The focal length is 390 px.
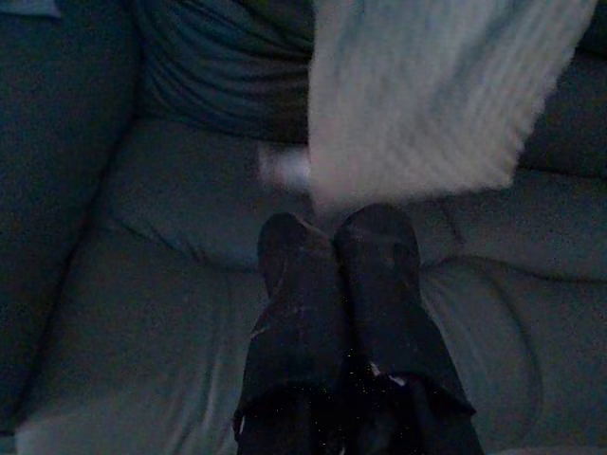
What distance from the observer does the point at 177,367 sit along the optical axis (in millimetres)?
352

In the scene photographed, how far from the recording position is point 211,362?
0.363m

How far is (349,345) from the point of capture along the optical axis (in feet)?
0.200

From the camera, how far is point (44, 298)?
13.54 inches

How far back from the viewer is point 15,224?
32.7cm

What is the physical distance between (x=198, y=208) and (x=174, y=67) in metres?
0.233

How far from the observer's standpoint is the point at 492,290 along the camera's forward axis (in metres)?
0.525

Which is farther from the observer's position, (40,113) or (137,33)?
(137,33)

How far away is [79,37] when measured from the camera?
0.480 metres

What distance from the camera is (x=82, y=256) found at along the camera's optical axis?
39.7cm

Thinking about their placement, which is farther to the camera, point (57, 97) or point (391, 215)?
point (57, 97)

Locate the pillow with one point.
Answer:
(426, 94)

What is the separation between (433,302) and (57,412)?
40.6cm

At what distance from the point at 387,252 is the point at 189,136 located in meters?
0.580

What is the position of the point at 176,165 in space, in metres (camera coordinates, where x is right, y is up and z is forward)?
(-0.185, 0.090, 0.544)

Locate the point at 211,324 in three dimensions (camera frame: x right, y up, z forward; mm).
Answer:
(-96, -95, 388)

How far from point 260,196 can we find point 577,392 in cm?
47.2

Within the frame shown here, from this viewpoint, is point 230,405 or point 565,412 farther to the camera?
point 565,412
